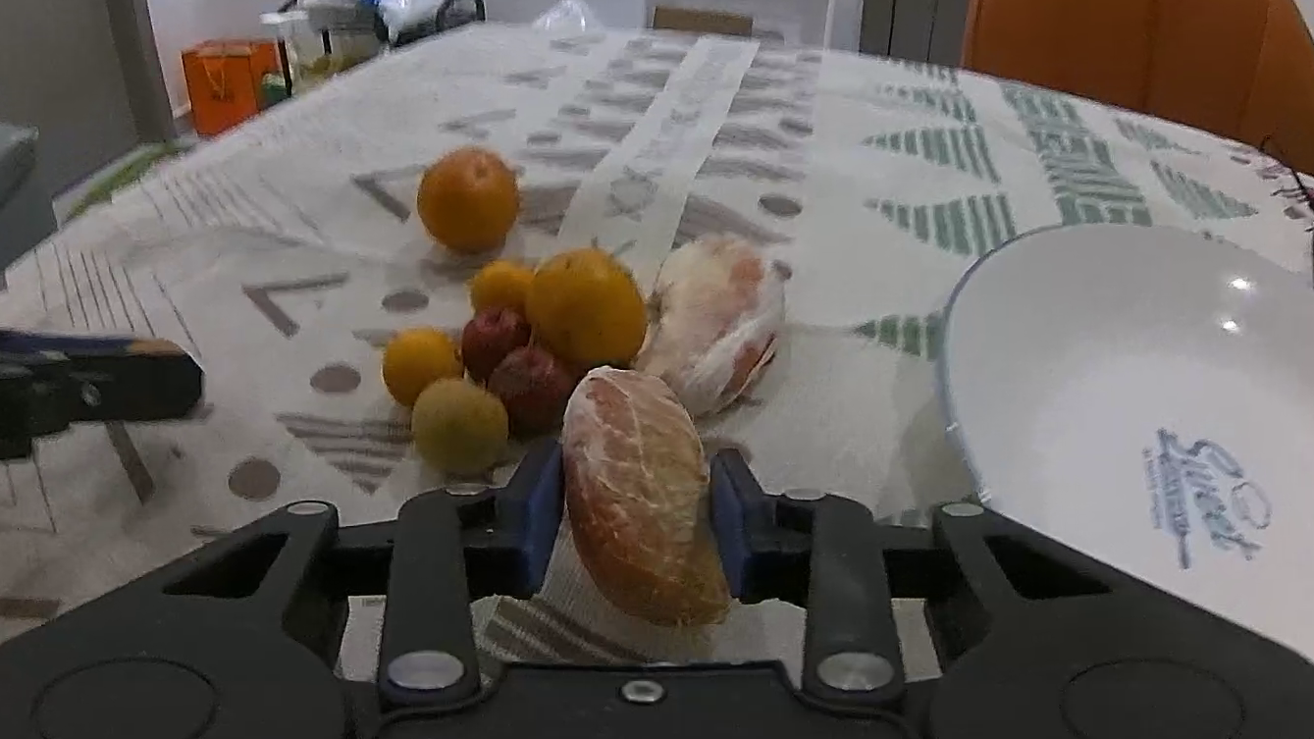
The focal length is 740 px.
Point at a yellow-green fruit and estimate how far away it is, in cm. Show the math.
Location: (459, 425)
Edges: (417, 398), (500, 461)
Apparent span = sqrt((500 - 417)^2 + (461 - 398)^2) = 104 px
Actual span ≈ 2.8 cm
Depth = focal length * actual span / apparent span = 740 * 2.8 / 104 = 19.9 cm
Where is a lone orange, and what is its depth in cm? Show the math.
Location: (467, 198)
Edges: (468, 146), (468, 256)
Apparent span = 256 - 146 = 110 px
Actual span ≈ 4.4 cm
Depth = focal length * actual span / apparent span = 740 * 4.4 / 110 = 29.6 cm
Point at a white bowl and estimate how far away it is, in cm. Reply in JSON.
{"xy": [1113, 382], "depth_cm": 20.7}
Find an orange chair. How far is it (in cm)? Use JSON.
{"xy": [1153, 28], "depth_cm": 62.0}
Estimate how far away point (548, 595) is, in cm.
16.0
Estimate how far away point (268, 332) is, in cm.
24.6
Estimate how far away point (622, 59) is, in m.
0.496
